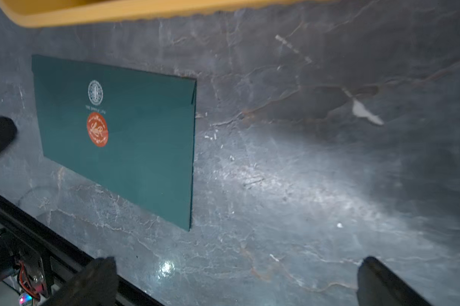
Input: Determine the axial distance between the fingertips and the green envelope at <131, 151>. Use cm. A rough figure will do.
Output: 12cm
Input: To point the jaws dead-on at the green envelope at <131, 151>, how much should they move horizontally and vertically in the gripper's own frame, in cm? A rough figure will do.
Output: Left 9cm and down 3cm
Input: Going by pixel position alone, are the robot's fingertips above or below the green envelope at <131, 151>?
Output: Below
